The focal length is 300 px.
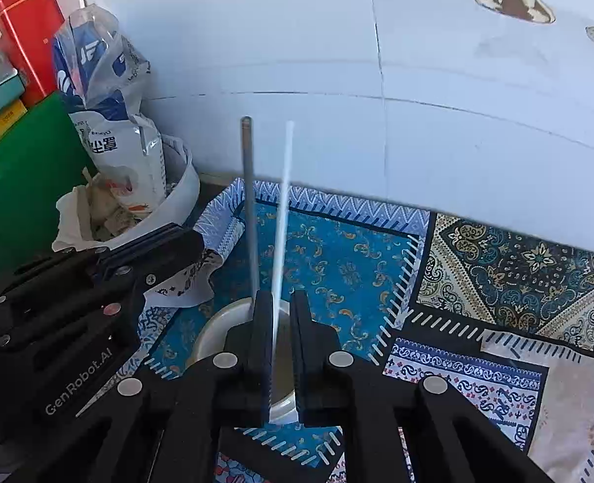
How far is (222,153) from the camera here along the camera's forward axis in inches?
14.40

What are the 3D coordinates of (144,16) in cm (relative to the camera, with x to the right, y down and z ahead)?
(-15.9, -24.0, 22.7)

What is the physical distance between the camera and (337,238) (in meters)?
0.349

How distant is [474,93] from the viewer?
172 mm

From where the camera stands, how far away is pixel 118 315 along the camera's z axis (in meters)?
0.088

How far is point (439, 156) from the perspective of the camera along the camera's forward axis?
0.231 meters

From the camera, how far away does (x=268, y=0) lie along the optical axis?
0.181 meters

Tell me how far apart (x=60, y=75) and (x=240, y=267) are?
290mm

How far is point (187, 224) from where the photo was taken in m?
0.354

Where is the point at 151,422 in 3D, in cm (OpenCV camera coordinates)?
(-3.5, 4.6, 5.9)

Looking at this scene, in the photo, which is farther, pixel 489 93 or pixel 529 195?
pixel 529 195

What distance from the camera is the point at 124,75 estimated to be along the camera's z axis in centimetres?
21.1

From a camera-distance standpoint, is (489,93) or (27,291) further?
(489,93)

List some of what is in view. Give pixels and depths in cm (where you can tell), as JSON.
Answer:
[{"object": "smooth cream cup", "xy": [225, 329]}, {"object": "glossy red tin", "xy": [25, 29]}, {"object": "patterned cloth", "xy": [505, 294], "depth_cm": 26.2}, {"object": "white stick", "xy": [281, 221]}]

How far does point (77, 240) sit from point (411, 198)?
0.374 meters

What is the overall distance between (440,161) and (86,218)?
40.4cm

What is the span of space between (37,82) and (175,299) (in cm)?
37.7

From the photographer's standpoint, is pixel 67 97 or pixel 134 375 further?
pixel 134 375
